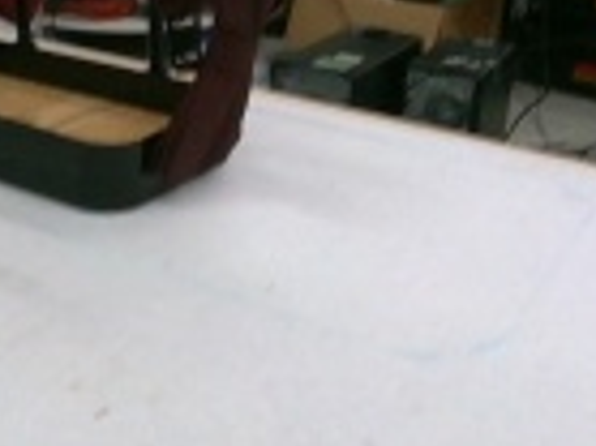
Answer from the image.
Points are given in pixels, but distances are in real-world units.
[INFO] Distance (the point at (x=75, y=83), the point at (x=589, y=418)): 0.309 m.
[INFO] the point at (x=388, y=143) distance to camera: 0.464 m.
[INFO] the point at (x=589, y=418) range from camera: 0.272 m.
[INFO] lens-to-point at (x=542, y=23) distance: 2.790 m.
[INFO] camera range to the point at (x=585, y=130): 2.506 m.
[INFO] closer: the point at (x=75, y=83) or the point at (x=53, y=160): The point at (x=53, y=160).
